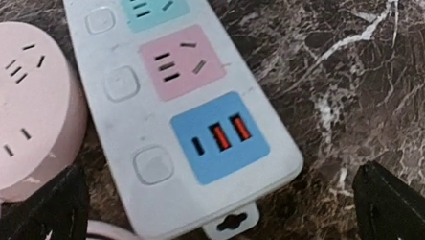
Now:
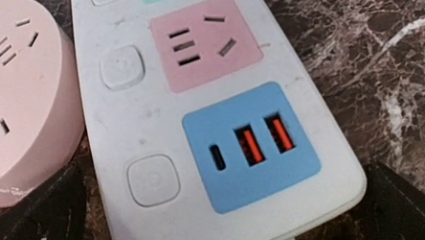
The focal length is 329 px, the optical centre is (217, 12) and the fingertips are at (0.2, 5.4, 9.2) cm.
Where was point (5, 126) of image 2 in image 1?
[26, 134]
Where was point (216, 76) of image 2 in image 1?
[193, 88]
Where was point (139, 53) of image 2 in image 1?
[133, 72]
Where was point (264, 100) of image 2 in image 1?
[228, 105]
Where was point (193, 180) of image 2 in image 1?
[182, 163]
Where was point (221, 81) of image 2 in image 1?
[196, 92]
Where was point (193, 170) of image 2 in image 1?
[182, 156]
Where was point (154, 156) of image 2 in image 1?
[152, 148]
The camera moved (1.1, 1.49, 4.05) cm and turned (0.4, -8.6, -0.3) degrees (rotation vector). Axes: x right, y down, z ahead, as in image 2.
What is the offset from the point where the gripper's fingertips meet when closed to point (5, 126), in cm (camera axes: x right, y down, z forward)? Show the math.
In image 1: (26, 134)
Lens distortion: large, but it has little effect on this depth
With the camera's turn undone = (26, 134) rotated by (-0.4, 8.6, 0.3) degrees = (86, 127)
Parallax in x = 86 - 5 = 81 px
Pixels from centre = 86 - 217 = -131 px
Depth = (focal length * move right - pixels from centre * move ahead) / parallax = (329 * 1.1 - (-131) * 4.05) / 81 = (361.9 - (-530.55)) / 81 = 892.45 / 81 = 11.0 cm
Right of the camera ~ -8.7 cm
Down from the camera ~ 4.6 cm
Offset = (right, down, depth) - fingertips = (-8.7, 4.6, 11.0) - (0.2, 5.4, 9.2) = (-8.9, -0.8, 1.8) cm
Between the fingers? no
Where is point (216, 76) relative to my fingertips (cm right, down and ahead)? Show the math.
In image 1: (193, 88)
Lens distortion: small
With the camera's turn undone = (193, 88) rotated by (-0.4, 8.6, 0.3) degrees = (242, 90)
Parallax in x = 242 - 216 = 26 px
Pixels from centre = 242 - 217 = 25 px
Depth = (focal length * move right - pixels from centre * move ahead) / parallax = (329 * 1.1 - 25 * 4.05) / 26 = (361.9 - 101.25) / 26 = 260.65 / 26 = 10.0 cm
Right of the camera = (x - centre x) * depth / focal length = (216 - 217) * 10.0 / 329 = 0.0 cm
Down from the camera = (y - centre y) * depth / focal length = (76 - 12) * 10.0 / 329 = 1.9 cm
Offset = (right, down, depth) - fingertips = (0.0, 1.9, 10.0) - (0.2, 5.4, 9.2) = (-0.2, -3.5, 0.8) cm
Between the fingers? no
